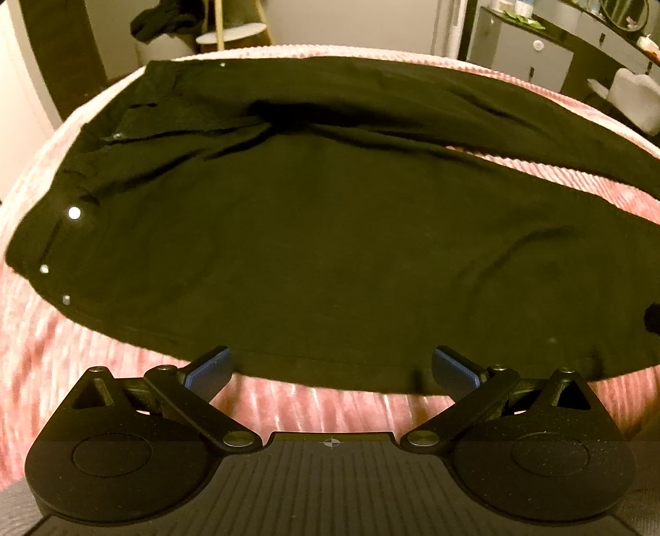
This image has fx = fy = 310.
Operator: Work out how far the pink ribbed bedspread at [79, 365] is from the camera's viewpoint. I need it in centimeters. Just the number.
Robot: 17.1
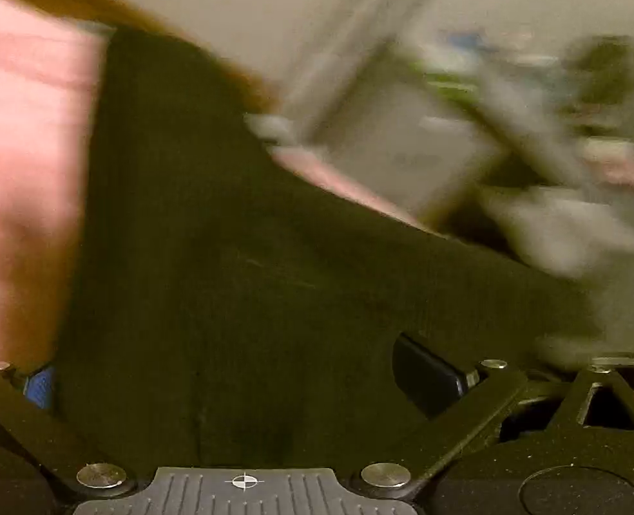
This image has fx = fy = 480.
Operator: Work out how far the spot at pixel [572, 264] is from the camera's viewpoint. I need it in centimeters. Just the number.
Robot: 154.6
